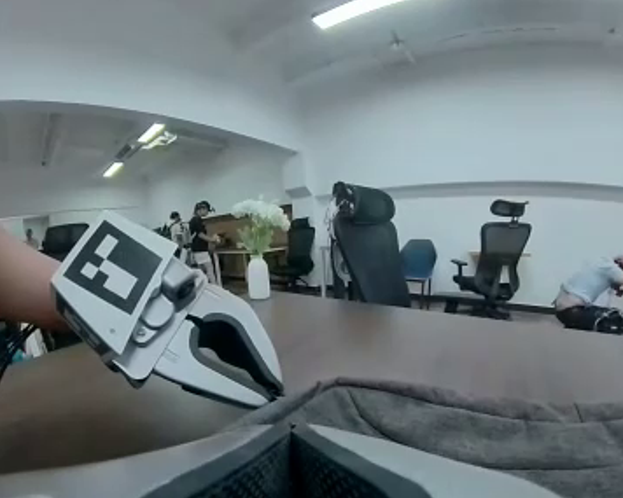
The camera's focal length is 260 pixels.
What is the depth value of the spot at pixel 415,158?
Answer:
3.12 m.
What is the depth value of the spot at pixel 464,189?
Answer:
2.90 m.
What is the depth value of the spot at pixel 207,301?
Answer:
0.21 m.
What is the depth value of the spot at pixel 307,77?
Answer:
3.51 m.
What is the depth value of the spot at pixel 163,421?
Answer:
0.22 m.
